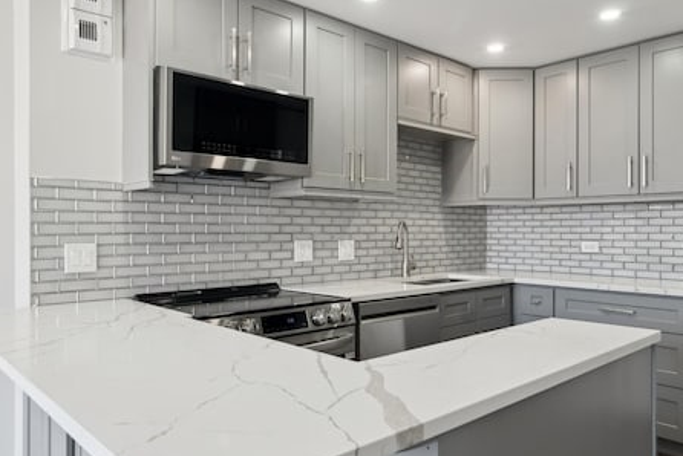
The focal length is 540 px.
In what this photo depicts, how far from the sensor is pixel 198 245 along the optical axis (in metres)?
2.84

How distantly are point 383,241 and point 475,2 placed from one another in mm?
1627

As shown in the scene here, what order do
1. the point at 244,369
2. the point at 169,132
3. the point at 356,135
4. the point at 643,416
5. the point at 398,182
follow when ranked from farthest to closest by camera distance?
the point at 398,182, the point at 356,135, the point at 169,132, the point at 643,416, the point at 244,369

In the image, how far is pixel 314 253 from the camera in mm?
3340

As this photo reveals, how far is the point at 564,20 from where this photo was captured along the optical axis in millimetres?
3047

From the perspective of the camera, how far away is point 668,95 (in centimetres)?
325

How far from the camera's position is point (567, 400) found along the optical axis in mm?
1220

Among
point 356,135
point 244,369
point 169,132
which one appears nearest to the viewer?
point 244,369

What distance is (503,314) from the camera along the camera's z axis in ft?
11.9

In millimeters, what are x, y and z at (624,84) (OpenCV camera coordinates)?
(1817, -919, 3435)

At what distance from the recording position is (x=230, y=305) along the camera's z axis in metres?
2.50

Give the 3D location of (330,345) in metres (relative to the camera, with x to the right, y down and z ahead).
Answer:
(-0.05, 0.55, 2.57)

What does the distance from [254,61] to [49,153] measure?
101 centimetres

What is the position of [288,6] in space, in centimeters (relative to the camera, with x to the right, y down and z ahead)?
(-27, -114, 284)

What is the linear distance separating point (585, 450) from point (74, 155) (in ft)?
7.64

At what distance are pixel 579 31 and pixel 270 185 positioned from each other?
2053mm

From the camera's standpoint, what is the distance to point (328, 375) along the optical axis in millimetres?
1094

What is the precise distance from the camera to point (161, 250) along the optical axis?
8.91 ft

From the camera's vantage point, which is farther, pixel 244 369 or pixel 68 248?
pixel 68 248

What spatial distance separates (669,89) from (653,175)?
0.52m

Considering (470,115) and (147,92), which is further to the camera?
(470,115)

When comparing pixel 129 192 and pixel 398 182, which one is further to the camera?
pixel 398 182

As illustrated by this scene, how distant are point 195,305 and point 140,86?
39.5 inches
